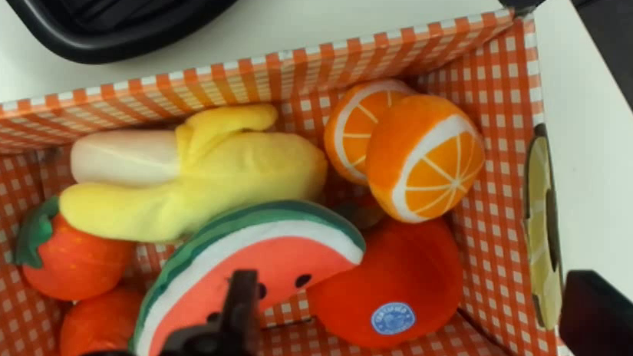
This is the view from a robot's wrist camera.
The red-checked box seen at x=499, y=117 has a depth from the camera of 25.4 centimetres.
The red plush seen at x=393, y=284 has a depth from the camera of 25.7 centimetres.
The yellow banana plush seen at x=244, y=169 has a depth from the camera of 27.0 centimetres.
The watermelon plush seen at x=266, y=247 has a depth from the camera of 23.5 centimetres.
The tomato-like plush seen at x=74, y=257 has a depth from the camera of 26.0 centimetres.
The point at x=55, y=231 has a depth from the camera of 26.0 centimetres.
